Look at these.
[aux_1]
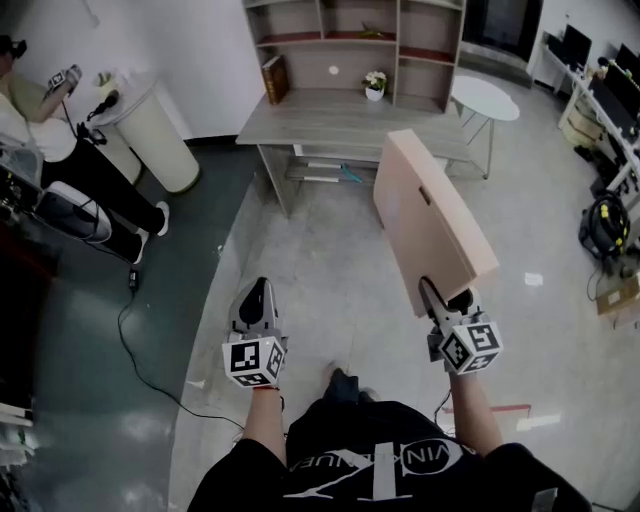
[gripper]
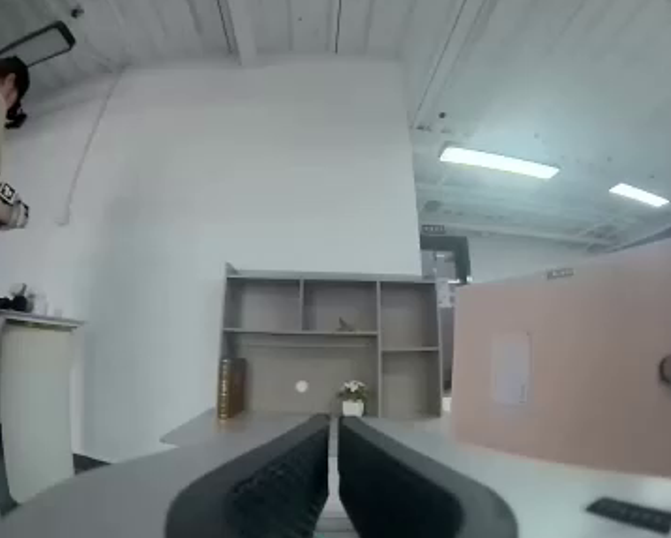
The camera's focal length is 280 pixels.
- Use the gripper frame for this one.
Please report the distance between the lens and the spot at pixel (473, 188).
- 3.19 metres
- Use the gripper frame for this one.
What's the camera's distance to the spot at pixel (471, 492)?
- 0.05 metres
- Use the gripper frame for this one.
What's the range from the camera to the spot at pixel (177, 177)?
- 1.34 metres
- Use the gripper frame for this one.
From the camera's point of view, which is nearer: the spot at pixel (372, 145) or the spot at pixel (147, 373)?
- the spot at pixel (147, 373)
